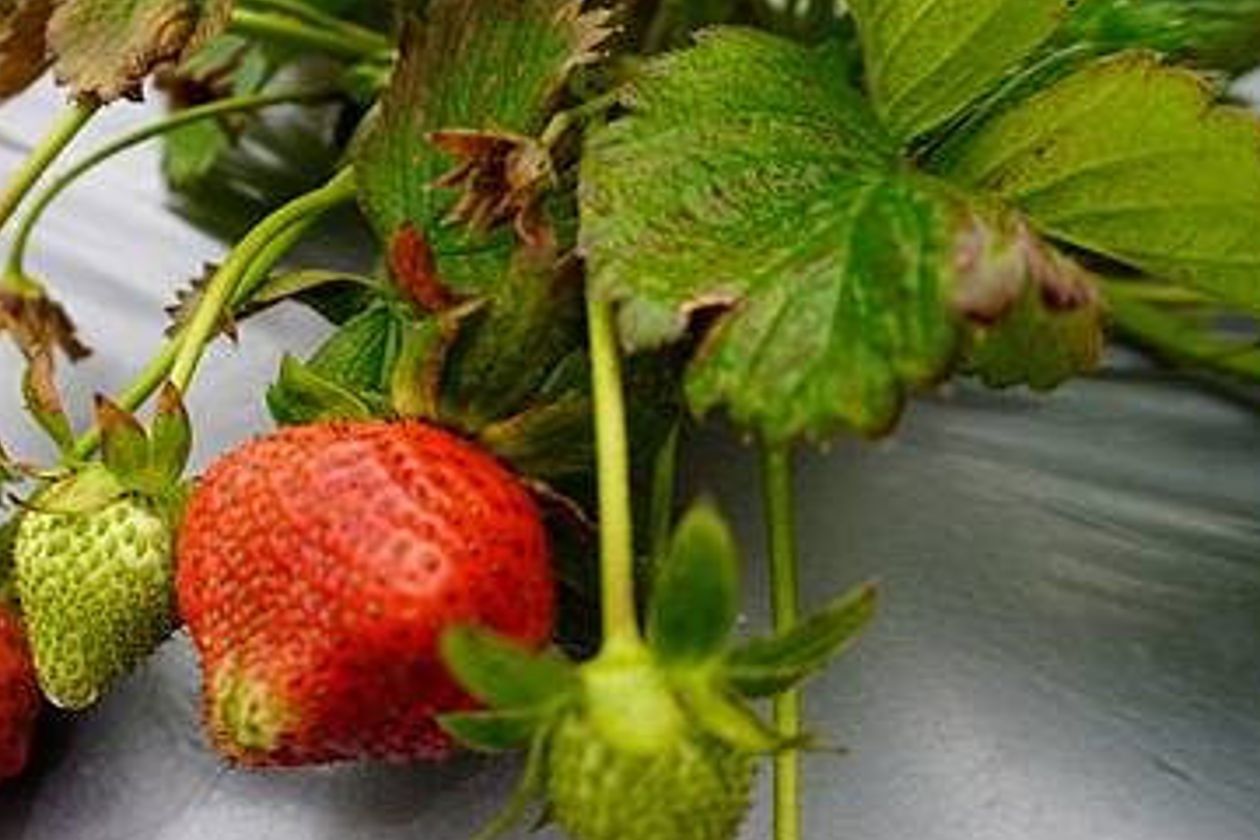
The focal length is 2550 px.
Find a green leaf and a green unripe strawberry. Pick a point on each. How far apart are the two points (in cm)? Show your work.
Green leaf: at (775, 236), depth ≈ 24.9 cm
Green unripe strawberry: at (92, 589), depth ≈ 26.5 cm
Gap in the image plane ≈ 7.7 cm
Depth gap = 26.5 - 24.9 = 1.6 cm
Total distance = √(gap in the image plane² + depth gap²) = √(7.7² + 1.6²) = 7.9 cm
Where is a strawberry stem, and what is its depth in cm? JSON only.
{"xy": [782, 708], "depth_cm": 24.7}
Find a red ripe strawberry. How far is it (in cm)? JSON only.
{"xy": [351, 586], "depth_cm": 24.5}
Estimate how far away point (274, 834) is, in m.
0.281
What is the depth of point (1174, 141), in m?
0.249
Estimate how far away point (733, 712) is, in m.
0.228
